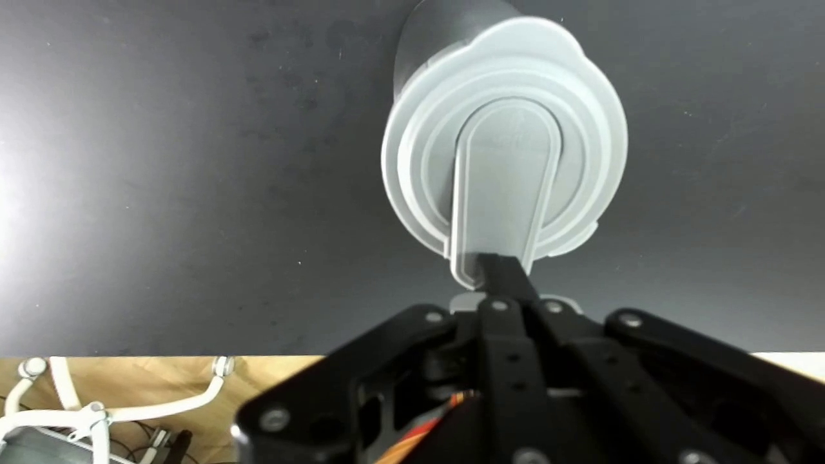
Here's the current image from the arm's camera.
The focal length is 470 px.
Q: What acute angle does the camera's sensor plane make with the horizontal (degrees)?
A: 30
